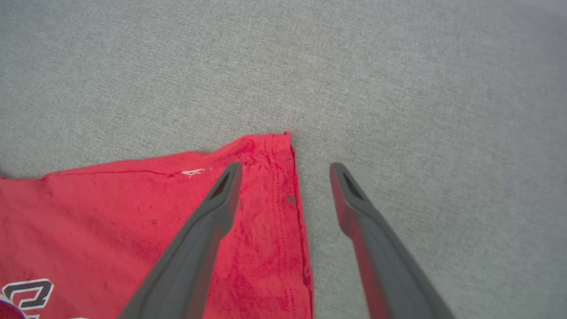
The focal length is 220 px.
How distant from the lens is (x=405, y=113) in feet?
0.57

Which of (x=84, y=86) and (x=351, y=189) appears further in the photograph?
(x=84, y=86)

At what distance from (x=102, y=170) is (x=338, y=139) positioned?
0.20 m

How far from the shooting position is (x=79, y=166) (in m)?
0.19

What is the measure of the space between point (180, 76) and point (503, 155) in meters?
0.27

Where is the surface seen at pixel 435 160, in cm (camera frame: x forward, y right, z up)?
(17.0, 11.7, -0.1)

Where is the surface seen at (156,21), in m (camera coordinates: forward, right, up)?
(0.198, -0.117, 0.128)

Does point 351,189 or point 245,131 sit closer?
point 351,189

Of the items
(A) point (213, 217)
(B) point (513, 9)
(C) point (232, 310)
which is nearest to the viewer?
(A) point (213, 217)

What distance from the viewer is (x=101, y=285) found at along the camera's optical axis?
17.4 cm

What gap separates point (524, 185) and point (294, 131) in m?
0.18

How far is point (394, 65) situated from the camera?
0.18m

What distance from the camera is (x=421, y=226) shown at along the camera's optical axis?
0.544 feet

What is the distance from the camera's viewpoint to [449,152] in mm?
170

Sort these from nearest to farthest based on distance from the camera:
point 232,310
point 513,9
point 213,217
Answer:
point 213,217, point 232,310, point 513,9

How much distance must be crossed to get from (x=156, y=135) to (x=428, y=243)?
0.23 meters

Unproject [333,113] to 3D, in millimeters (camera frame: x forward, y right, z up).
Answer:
(177, 40, 37)

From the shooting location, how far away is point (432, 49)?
182 millimetres

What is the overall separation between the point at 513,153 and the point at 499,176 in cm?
2.3

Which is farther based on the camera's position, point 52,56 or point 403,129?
point 52,56

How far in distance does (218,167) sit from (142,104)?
89mm

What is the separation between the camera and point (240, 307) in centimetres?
16.1

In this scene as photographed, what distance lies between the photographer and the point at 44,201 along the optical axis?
0.18m
